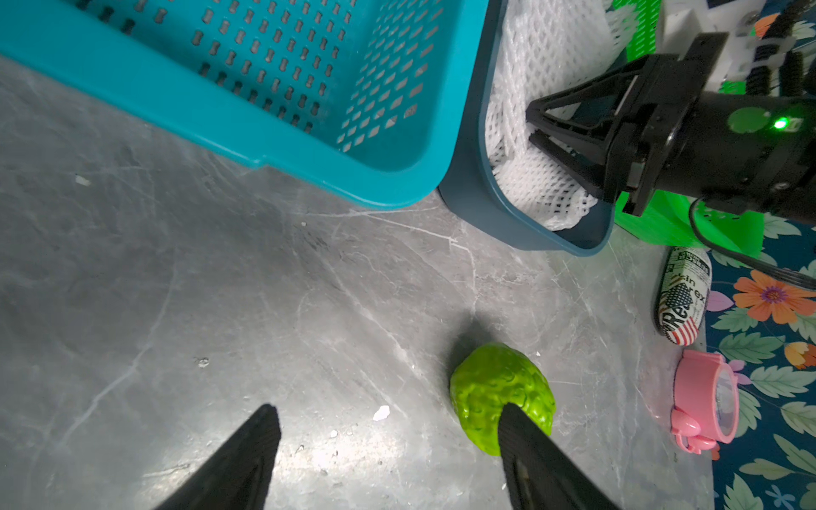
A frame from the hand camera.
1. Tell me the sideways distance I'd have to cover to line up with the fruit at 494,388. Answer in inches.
right 2.7
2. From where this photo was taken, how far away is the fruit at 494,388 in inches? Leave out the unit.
7.6
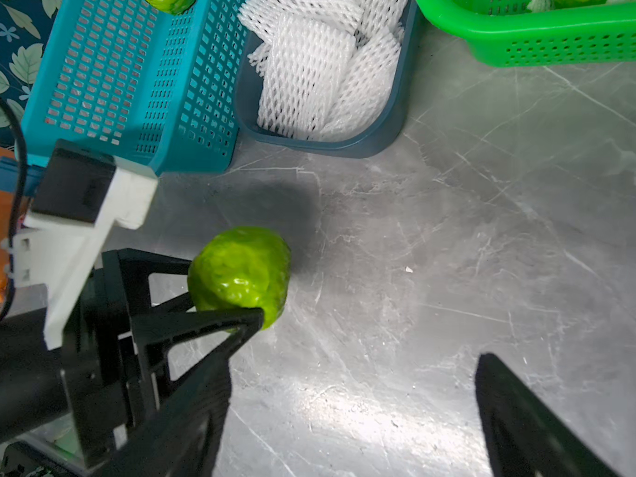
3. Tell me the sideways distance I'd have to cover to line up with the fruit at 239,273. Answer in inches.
left 2.9
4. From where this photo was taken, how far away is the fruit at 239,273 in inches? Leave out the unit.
8.4
